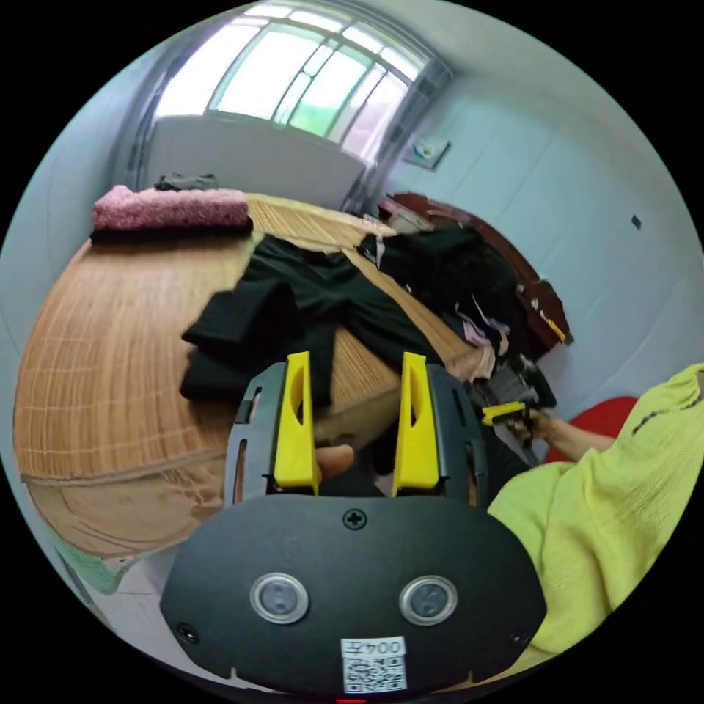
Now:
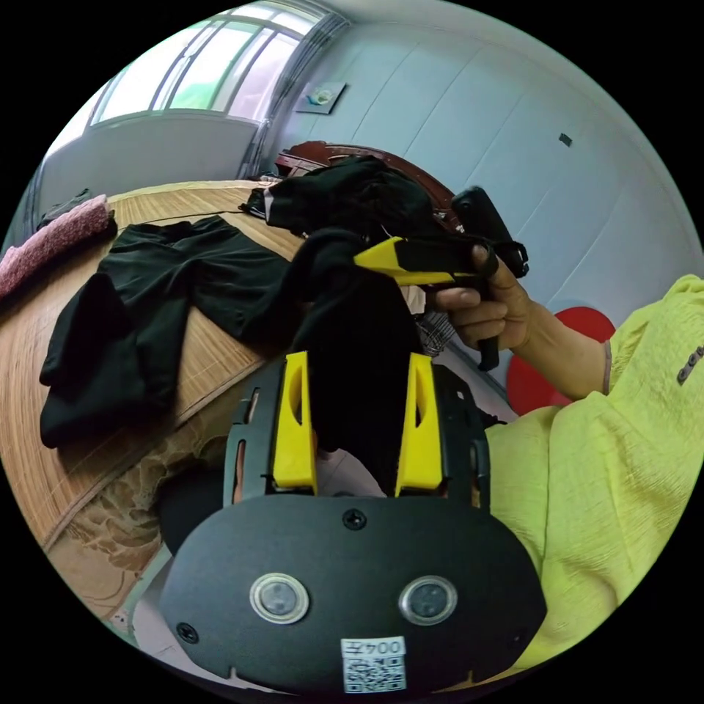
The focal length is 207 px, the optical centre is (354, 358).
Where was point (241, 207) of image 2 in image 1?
[356, 246]
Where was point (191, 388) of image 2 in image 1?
[339, 392]
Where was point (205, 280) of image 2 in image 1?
[349, 313]
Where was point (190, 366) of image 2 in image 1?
[338, 376]
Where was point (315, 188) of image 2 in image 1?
[424, 250]
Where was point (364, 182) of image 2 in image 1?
[464, 253]
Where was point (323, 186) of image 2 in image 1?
[431, 250]
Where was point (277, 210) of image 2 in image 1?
[388, 259]
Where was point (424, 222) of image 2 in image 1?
[508, 300]
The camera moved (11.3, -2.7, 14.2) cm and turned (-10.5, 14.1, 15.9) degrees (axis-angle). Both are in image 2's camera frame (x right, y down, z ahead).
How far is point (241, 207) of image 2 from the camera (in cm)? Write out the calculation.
Same point in image 1: (356, 246)
Lens distortion: too large to triangulate
Estimated depth ≈ 72.8 cm
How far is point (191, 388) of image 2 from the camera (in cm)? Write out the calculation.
Same point in image 1: (339, 392)
Lens distortion: too large to triangulate
Estimated depth ≈ 22.9 cm
